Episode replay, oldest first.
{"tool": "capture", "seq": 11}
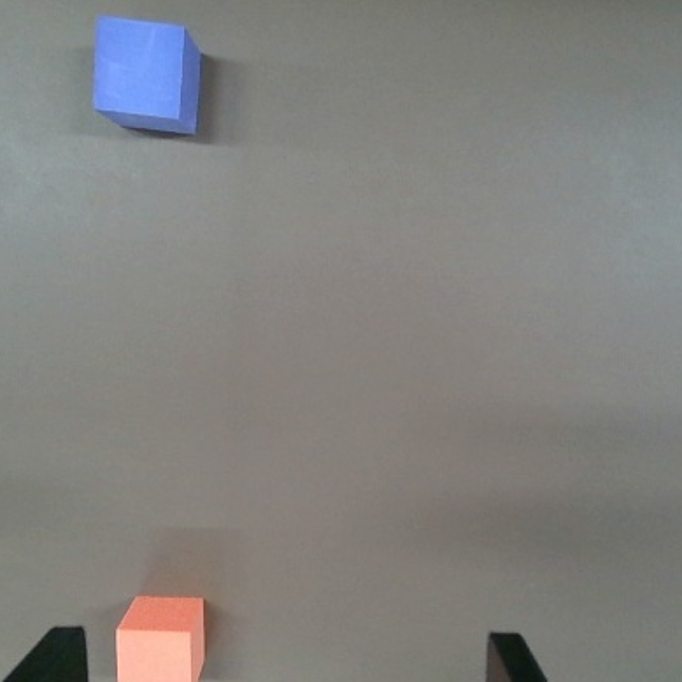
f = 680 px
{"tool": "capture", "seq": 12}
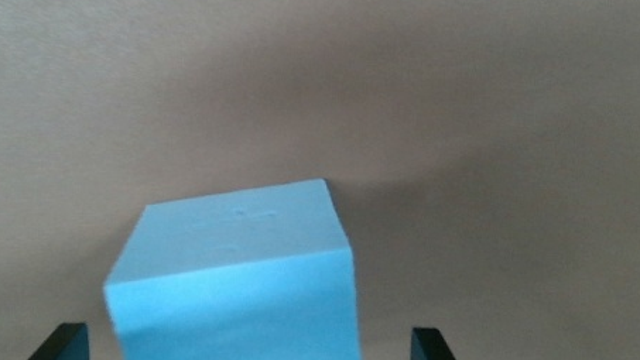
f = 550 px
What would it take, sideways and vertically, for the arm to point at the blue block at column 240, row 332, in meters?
Left by 0.001 metres; up by 0.016 metres.
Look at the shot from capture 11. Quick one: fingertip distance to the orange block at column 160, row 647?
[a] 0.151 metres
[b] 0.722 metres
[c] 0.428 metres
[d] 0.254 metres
c
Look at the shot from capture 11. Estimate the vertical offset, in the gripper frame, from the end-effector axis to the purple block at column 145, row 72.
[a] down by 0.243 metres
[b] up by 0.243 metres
b
